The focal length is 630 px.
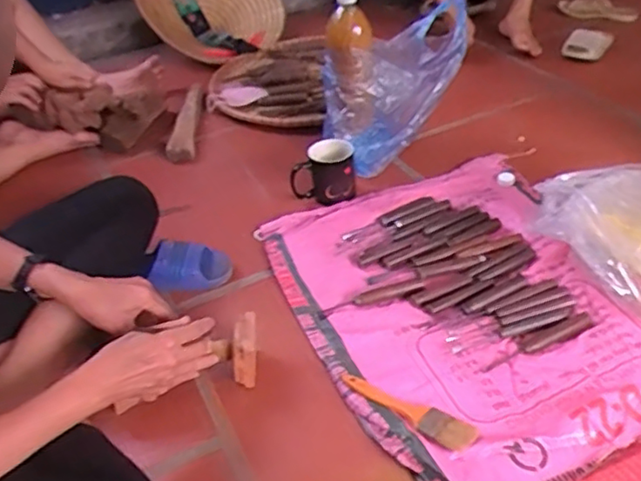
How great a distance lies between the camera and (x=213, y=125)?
129.8cm

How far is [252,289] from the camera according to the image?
0.96 meters

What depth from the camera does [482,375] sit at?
0.79 m

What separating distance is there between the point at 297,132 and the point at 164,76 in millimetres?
329

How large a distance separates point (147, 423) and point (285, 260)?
322 mm

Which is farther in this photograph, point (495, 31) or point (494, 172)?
point (495, 31)

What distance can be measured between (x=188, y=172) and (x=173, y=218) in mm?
141

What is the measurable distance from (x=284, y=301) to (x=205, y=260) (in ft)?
0.49

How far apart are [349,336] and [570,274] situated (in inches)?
13.59

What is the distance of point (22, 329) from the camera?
2.570 feet

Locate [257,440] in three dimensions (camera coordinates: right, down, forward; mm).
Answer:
(-74, 236, 755)

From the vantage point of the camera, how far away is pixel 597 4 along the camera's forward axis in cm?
160.9

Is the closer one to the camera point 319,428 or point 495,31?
point 319,428

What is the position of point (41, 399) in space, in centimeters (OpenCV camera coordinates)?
(-27.2, 15.6, 64.2)

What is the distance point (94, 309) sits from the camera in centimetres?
76.8

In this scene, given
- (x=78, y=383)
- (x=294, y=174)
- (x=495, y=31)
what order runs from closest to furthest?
(x=78, y=383), (x=294, y=174), (x=495, y=31)

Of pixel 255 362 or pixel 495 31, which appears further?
pixel 495 31

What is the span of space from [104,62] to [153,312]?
3.077 ft

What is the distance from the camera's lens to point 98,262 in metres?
0.98

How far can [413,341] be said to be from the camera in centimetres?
84.8

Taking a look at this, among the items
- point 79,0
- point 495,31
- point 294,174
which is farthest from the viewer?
point 495,31

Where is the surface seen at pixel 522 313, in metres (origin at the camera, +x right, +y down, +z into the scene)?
(0.279, 0.101, 0.859)

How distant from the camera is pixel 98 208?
897mm
